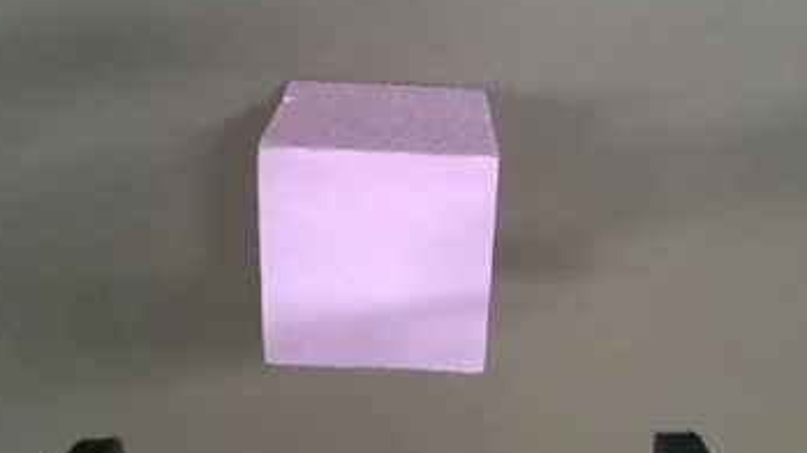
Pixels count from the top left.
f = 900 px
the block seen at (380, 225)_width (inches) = 2
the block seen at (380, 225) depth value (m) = 0.21
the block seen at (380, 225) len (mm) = 79
